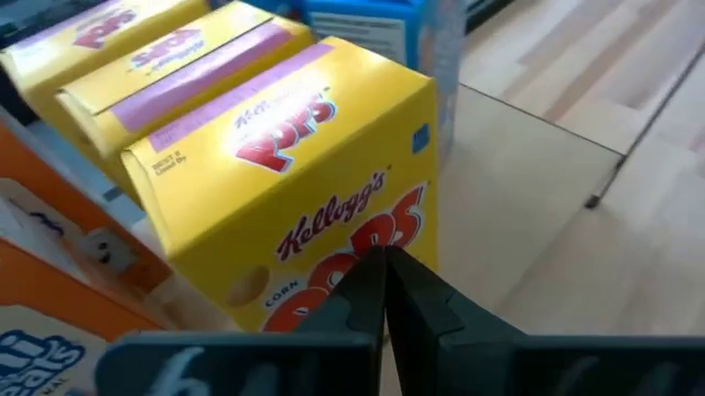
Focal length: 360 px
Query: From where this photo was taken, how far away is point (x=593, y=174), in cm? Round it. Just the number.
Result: 21
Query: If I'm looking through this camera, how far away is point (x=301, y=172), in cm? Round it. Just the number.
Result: 7
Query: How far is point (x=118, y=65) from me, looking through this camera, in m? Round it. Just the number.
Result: 0.11
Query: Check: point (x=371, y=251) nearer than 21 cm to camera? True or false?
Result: True
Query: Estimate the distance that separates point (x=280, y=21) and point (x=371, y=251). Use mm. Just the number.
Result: 77
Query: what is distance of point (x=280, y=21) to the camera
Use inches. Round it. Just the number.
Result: 4
